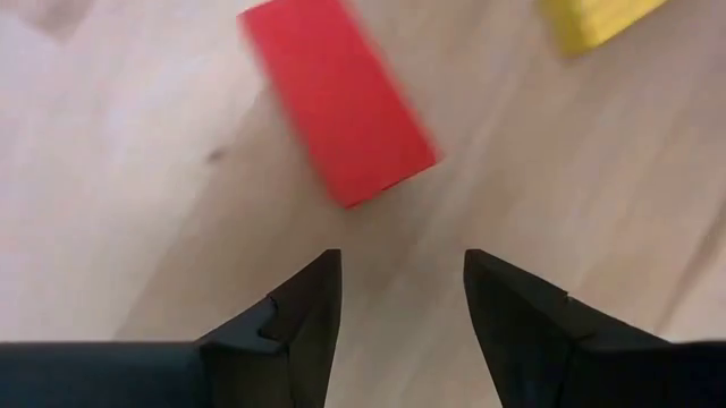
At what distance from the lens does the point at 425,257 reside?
0.415 ft

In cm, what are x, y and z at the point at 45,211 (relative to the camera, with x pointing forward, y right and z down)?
(9.6, -8.5, 0.1)

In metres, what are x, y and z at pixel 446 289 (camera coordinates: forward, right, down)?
(0.130, 0.028, 0.029)

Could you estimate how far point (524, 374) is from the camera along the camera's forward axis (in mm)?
72

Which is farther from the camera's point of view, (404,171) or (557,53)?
(557,53)

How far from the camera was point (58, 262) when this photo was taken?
0.098 metres

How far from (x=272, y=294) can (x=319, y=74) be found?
5.8cm

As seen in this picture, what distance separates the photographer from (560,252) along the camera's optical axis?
0.464 feet

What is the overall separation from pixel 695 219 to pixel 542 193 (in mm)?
82

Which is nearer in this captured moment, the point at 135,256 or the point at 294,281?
the point at 294,281

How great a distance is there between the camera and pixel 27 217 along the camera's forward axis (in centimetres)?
9.5

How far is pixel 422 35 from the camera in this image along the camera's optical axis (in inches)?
4.58

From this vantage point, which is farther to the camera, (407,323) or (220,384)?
(407,323)

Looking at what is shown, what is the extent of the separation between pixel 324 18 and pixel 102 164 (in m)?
0.072

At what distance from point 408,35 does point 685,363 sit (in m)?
0.106

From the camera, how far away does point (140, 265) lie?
0.104m

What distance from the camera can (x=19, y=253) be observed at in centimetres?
9.6

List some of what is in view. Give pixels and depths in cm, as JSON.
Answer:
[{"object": "red block", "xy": [338, 101], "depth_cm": 9.6}]
